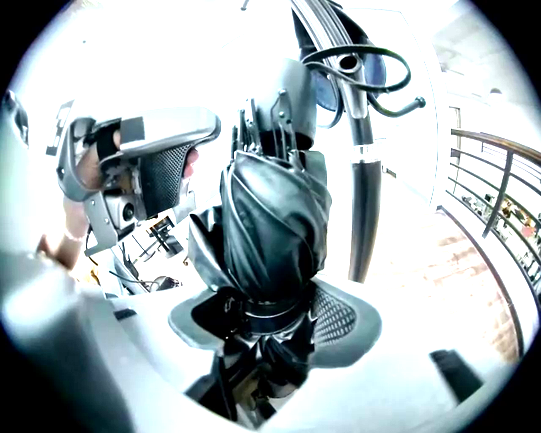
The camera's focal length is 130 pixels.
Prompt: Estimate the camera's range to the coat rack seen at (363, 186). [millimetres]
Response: 160

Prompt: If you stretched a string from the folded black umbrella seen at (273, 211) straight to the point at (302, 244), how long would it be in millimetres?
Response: 28

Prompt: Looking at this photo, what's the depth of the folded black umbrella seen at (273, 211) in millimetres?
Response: 71

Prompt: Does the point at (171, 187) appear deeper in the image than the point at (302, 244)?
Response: Yes

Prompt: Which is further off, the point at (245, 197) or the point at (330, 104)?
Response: point at (330, 104)

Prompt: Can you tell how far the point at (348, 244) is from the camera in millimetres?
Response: 1127

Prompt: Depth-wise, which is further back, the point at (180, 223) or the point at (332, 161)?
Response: point at (332, 161)

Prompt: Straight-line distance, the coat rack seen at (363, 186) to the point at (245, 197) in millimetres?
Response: 175

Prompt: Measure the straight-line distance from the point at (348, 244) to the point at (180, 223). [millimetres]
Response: 1605

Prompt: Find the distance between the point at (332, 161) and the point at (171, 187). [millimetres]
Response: 1343

